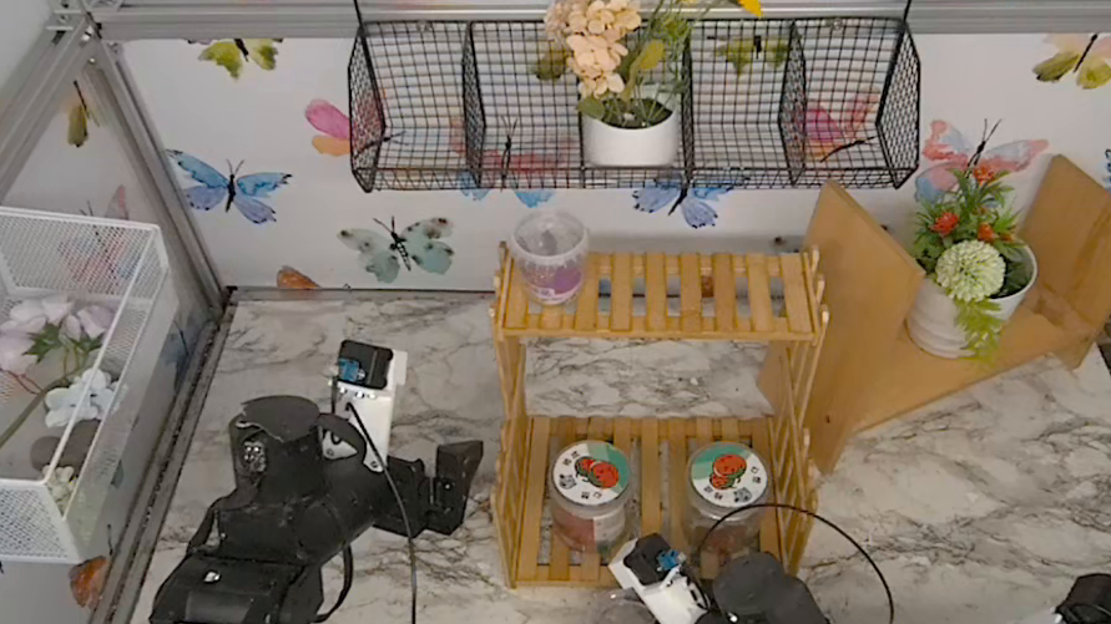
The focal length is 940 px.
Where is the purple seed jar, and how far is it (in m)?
(550, 244), 0.807 m
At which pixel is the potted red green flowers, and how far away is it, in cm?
(968, 242), 96.1 cm
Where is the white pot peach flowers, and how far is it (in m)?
(622, 59), 0.842 m
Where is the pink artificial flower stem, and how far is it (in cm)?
(49, 339), 75.9 cm
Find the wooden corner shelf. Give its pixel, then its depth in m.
(854, 363), 0.962 m
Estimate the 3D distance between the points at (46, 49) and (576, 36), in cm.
51.6
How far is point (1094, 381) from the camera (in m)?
1.152
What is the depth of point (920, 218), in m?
1.015
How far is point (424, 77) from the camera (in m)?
0.990
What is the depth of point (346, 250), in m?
1.218
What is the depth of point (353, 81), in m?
0.903
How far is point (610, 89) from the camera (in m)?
0.851
